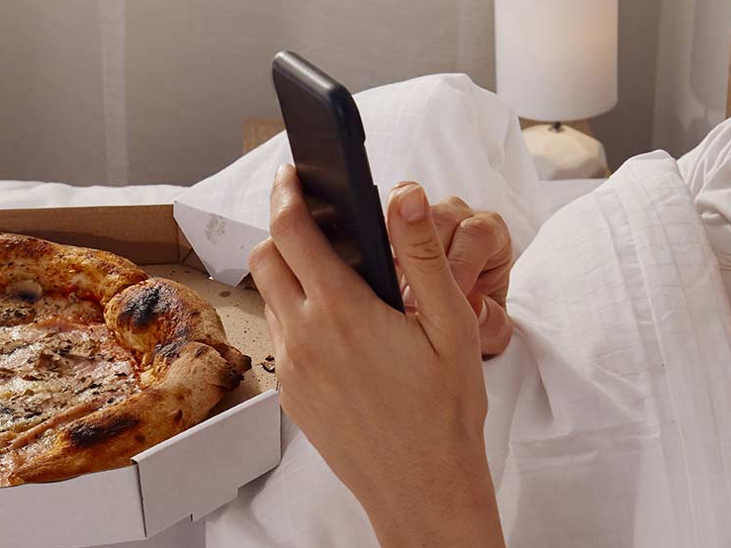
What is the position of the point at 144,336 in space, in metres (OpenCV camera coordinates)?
(-0.16, 0.04, 1.06)

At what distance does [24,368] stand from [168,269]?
21cm

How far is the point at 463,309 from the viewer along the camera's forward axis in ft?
2.77

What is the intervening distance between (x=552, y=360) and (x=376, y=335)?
19cm

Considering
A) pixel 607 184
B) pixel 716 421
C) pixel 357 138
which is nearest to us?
pixel 357 138

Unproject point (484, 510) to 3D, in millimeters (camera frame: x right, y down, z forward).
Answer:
(72, 141, 856)

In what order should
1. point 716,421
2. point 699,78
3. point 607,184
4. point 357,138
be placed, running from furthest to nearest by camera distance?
point 699,78 → point 607,184 → point 716,421 → point 357,138

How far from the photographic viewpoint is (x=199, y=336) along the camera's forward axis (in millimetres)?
1041

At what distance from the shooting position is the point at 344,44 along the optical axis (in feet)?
7.96

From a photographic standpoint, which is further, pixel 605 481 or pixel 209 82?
pixel 209 82

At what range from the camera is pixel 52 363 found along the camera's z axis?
1.07 meters

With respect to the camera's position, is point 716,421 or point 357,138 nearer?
point 357,138

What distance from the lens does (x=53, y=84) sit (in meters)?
2.53

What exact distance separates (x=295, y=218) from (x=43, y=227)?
0.45 metres

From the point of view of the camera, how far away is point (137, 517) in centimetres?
93

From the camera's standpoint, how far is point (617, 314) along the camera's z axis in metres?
0.97

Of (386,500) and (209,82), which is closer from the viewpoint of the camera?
(386,500)

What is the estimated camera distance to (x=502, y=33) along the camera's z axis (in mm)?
2081

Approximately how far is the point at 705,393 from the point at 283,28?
5.64ft

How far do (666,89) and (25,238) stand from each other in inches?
64.5

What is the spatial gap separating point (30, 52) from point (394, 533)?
1.88m

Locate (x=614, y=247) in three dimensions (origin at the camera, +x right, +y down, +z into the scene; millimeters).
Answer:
(180, -19, 1020)

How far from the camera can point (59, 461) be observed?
0.94 meters
